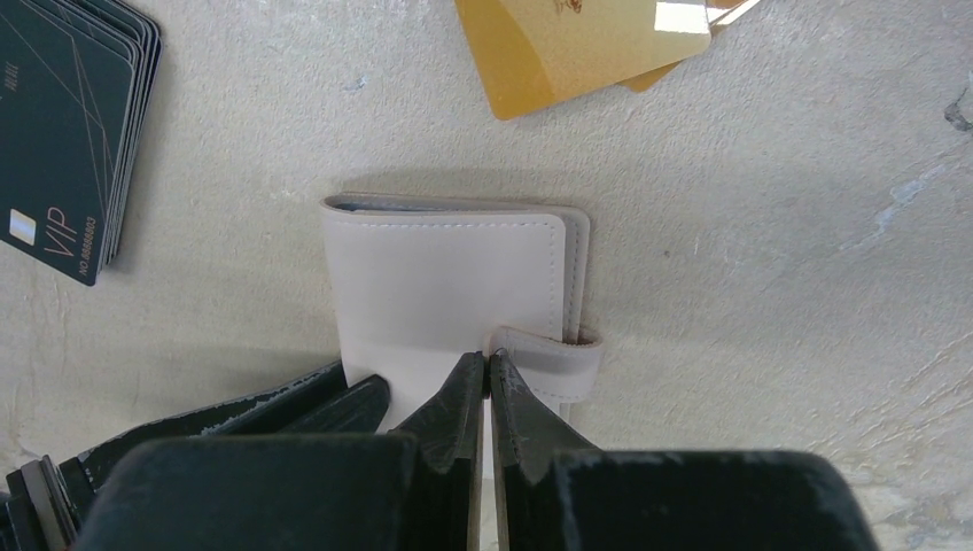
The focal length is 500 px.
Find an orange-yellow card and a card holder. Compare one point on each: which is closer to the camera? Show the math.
Orange-yellow card: at (555, 48), depth ≈ 11.9 cm
Card holder: at (457, 270), depth ≈ 15.2 cm
Compare the depths: 11.9 < 15.2
Answer: orange-yellow card
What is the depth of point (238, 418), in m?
0.155
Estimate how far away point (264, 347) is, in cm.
19.0
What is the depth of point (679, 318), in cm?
15.8
